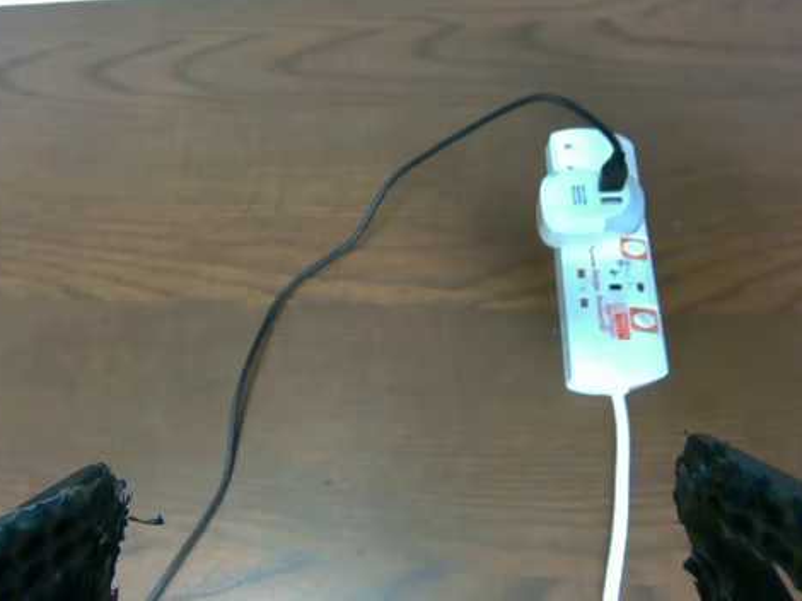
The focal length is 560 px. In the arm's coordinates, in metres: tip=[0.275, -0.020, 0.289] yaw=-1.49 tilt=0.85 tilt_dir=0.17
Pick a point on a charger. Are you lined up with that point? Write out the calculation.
Charger: at (594, 233)
Going straight down, the gripper lands at: (426, 527)
Error right in the image ≈ 0.120 m
Error up in the image ≈ 0.185 m
Image right, in the arm's axes = (cos(yaw), sin(yaw)) = (cos(-1.49), sin(-1.49)) = (0.081, -0.997)
Image up, in the arm's axes = (-sin(yaw), cos(yaw)) = (0.997, 0.081)
Move = error right × image right + error up × image up = 0.120 × (0.081, -0.997) + 0.185 × (0.997, 0.081) = (0.194, -0.105) m
Target = tip + move = (0.275, -0.020) + (0.194, -0.105) = (0.469, -0.125) m
Distance to move = √(0.194² + (-0.105)²) = 0.221 m
Lined up (within 0.02 m)? 0.221 ≥ 0.02, so no
